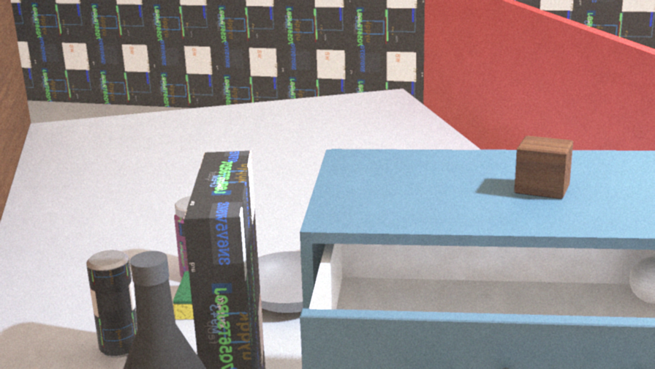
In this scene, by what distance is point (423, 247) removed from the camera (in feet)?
2.676

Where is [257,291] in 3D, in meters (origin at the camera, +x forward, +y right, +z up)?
(0.969, -0.081, -0.123)

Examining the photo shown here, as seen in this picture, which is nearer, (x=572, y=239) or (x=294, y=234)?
(x=572, y=239)

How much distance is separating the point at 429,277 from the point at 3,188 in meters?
1.047

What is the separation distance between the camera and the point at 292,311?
45.56 inches

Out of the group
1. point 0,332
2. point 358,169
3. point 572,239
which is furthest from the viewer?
point 0,332

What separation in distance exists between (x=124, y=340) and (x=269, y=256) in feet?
0.902

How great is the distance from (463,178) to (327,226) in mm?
170

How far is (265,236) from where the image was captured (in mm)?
1428

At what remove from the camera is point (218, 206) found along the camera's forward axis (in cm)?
80.0

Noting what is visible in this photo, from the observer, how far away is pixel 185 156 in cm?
182.2

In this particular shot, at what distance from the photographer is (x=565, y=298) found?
78.5 centimetres

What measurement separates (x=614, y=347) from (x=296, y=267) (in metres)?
0.731

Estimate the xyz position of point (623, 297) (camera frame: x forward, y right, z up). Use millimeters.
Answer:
(783, 277, -106)

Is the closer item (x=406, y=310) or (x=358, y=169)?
(x=406, y=310)

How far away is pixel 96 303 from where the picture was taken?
1064 mm

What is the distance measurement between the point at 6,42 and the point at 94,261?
98.3cm

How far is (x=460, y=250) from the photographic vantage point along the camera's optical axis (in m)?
0.813

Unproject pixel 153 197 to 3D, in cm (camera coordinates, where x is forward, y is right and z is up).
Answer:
(160.7, -33.3, -2.5)

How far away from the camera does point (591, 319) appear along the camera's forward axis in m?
0.592

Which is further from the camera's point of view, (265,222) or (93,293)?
(265,222)

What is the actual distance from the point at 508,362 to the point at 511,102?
1.241 meters

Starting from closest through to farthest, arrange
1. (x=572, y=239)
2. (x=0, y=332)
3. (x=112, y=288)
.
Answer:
1. (x=572, y=239)
2. (x=112, y=288)
3. (x=0, y=332)
